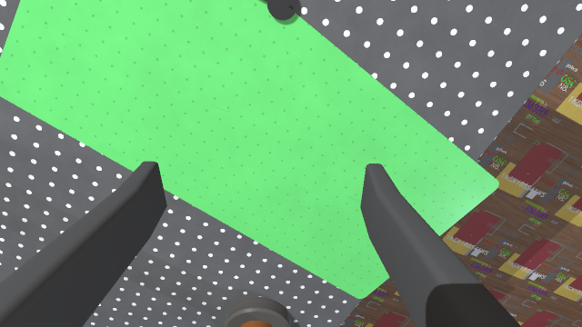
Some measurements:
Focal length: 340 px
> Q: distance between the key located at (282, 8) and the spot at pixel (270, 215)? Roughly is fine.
They're about 9 in apart.
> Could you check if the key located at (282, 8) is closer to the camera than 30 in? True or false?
true
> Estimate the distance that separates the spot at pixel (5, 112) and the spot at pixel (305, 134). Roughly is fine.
About 12 in.
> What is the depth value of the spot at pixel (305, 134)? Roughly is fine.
Roughly 14 in from the viewpoint.
